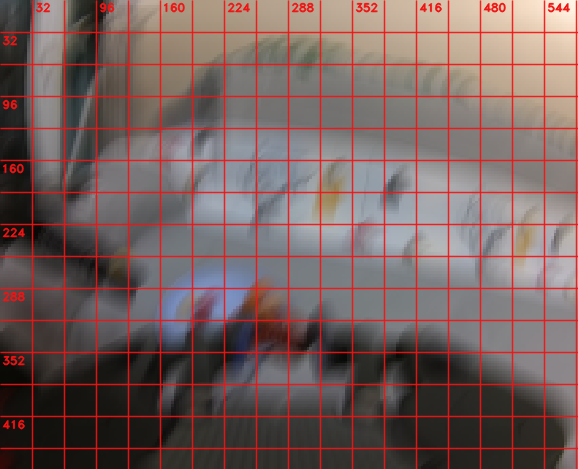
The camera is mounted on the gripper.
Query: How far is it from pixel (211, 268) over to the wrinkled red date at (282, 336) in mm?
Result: They're about 448 millimeters apart.
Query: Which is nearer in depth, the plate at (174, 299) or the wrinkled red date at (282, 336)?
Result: The wrinkled red date.
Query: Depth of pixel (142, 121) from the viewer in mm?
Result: Close to 1050 millimeters.
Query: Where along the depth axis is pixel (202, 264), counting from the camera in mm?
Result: Maybe 554 millimeters.
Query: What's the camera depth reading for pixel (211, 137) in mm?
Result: 794 millimeters.
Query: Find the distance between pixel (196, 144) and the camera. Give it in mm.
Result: Roughly 772 millimeters from the viewpoint.
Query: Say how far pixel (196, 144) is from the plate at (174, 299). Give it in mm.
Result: approx 497 millimeters
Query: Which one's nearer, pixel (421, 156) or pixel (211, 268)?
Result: Pixel (211, 268) is closest.
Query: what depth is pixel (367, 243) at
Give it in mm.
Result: That's 699 millimeters.
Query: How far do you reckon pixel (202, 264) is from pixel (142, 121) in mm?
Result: Close to 854 millimeters.
